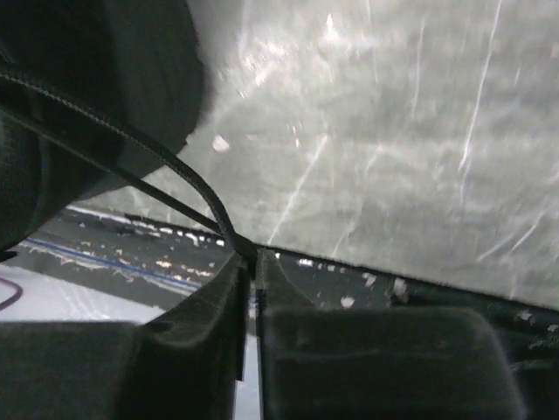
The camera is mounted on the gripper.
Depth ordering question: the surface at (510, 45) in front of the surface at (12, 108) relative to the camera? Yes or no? No.
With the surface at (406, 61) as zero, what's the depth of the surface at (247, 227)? 9.7 centimetres.
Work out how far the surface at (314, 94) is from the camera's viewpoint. 16.5 centimetres.
